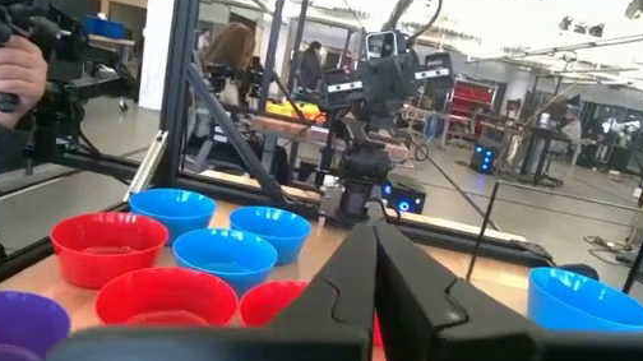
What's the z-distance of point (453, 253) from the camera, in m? Around 0.741 meters.
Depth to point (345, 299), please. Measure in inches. Around 2.6 inches.
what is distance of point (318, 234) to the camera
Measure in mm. Around 710 millimeters.
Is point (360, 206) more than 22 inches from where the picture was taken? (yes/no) Yes.
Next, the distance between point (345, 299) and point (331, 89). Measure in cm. Around 56.0 centimeters.
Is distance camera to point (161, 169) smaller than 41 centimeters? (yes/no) No.
